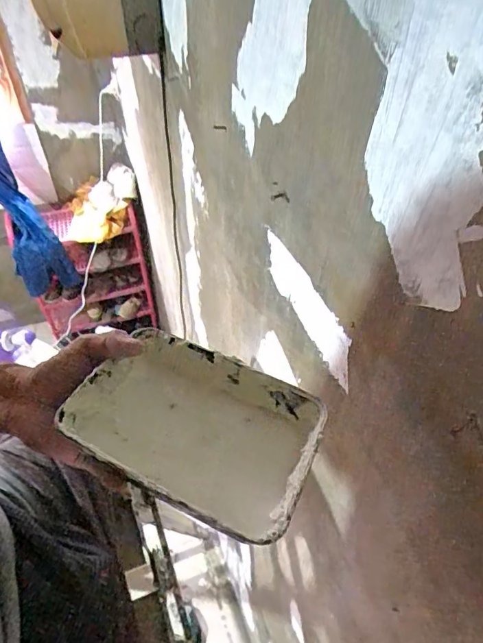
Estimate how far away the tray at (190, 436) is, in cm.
34.0
